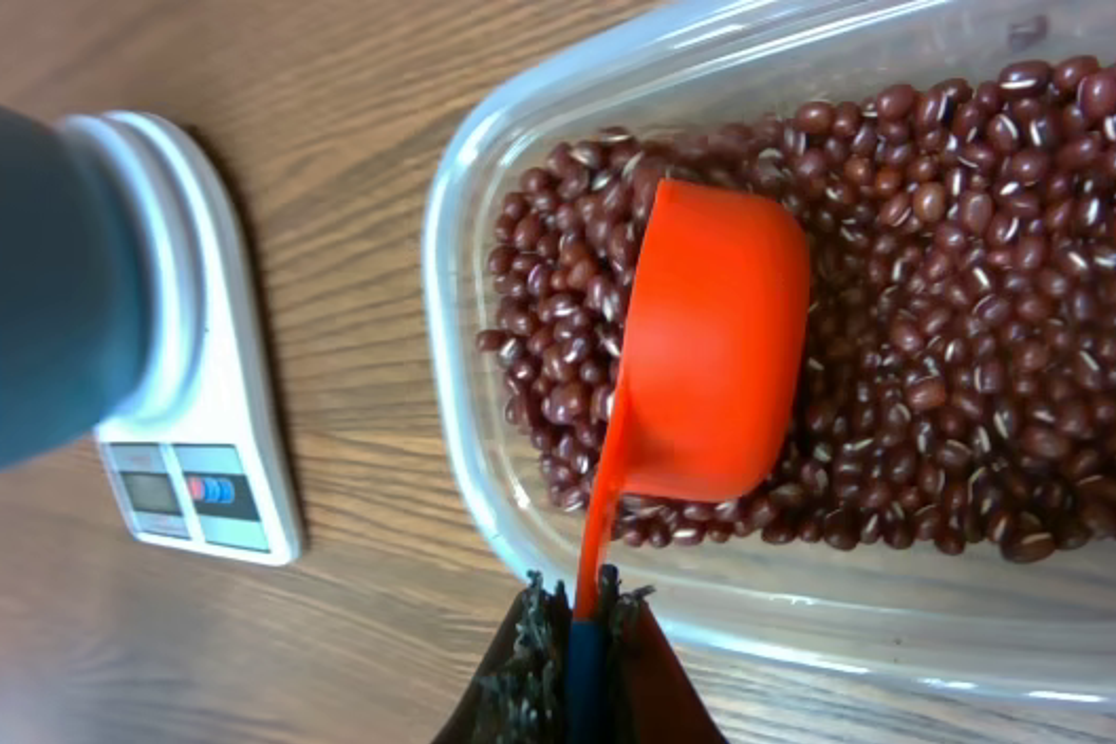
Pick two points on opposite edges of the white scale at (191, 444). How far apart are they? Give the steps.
True size ≈ 21.6 cm
Edge pixels: (125, 113), (212, 554)
Size in pixels = √((212 − 125)² + (554 − 113)²) = 449 px
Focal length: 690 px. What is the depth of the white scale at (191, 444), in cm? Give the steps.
Depth = focal length × true size / size in pixels = 690 × 21.6 / 449 = 33.2 cm
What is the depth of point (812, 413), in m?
0.149
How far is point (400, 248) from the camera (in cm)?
26.4
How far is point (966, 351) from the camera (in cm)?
14.1
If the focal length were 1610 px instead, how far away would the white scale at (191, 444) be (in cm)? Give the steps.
Depth = focal length × true size / size in pixels = 1610 × 21.6 / 449 = 77.5 cm
